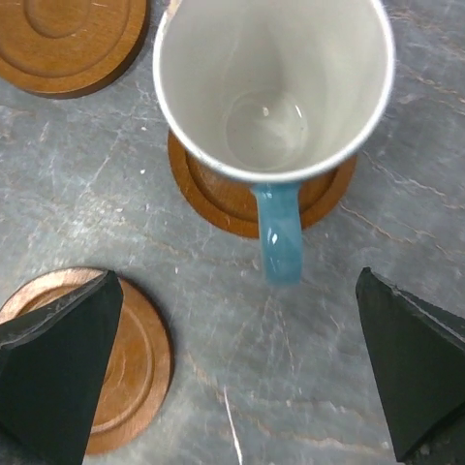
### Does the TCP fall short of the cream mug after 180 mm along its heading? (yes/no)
no

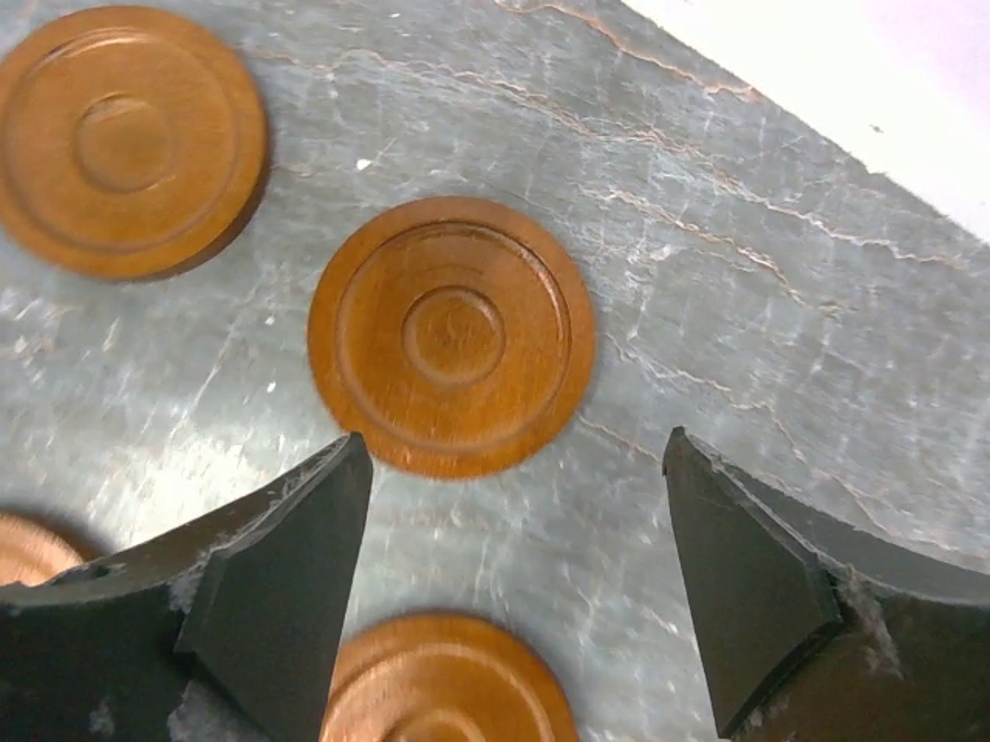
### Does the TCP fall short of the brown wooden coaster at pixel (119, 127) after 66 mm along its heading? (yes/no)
yes

